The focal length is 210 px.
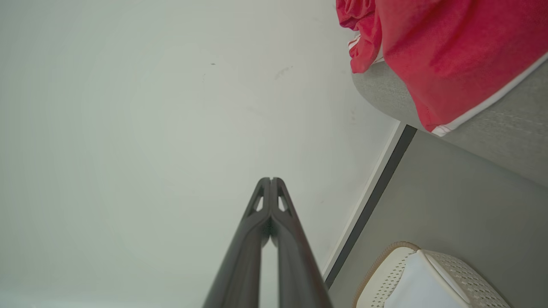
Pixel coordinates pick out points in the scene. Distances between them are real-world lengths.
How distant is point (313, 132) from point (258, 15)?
309 millimetres

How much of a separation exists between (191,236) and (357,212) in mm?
588

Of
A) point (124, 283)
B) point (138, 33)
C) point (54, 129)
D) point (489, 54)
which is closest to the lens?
point (489, 54)

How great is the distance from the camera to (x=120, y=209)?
2.148ft

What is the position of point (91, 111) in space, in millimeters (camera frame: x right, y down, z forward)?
(-452, -147, 515)

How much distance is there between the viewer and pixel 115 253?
739mm

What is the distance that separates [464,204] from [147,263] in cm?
99.6

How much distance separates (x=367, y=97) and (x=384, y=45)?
201mm

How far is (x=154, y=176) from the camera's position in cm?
61.1

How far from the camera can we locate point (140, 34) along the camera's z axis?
17.83 inches

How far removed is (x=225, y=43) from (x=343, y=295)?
0.942 m

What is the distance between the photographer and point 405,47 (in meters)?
0.175

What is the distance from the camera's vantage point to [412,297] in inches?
17.94

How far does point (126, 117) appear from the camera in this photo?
530 mm

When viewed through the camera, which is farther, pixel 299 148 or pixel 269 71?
pixel 299 148

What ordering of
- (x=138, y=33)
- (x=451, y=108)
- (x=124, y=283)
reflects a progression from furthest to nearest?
(x=124, y=283) → (x=138, y=33) → (x=451, y=108)

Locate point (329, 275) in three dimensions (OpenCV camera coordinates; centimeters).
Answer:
(24.7, 44.7, 87.1)

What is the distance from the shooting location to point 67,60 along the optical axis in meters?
0.459

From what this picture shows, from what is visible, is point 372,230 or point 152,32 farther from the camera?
point 372,230

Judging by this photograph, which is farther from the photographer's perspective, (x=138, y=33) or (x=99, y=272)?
(x=99, y=272)

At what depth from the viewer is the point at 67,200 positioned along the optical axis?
62.3 centimetres

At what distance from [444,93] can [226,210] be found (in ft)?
2.061

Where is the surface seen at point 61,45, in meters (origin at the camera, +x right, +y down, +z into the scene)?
(-0.470, -0.280, 0.444)
